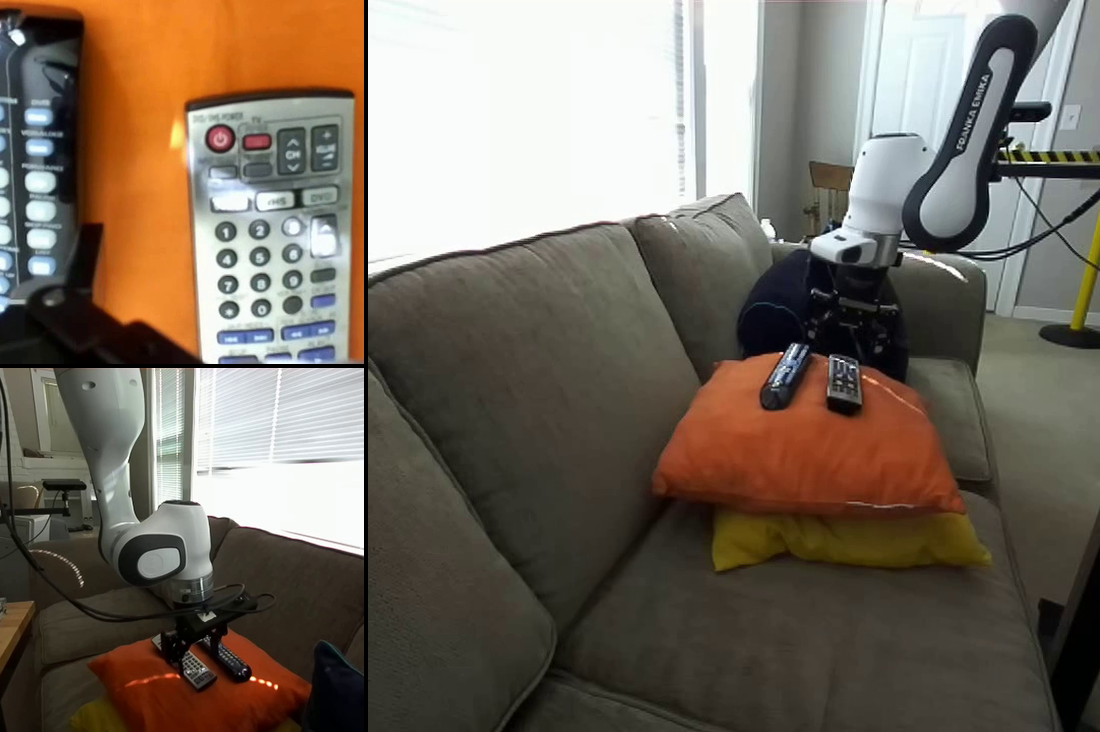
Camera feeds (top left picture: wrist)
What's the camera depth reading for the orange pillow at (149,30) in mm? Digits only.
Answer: 172
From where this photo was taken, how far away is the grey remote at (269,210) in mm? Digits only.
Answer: 172
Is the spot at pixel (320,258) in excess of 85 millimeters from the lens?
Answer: Yes
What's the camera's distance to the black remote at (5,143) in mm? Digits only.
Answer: 160
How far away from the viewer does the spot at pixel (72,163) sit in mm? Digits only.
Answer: 165
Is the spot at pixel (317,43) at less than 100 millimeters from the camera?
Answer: No
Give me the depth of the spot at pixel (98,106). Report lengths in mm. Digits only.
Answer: 176
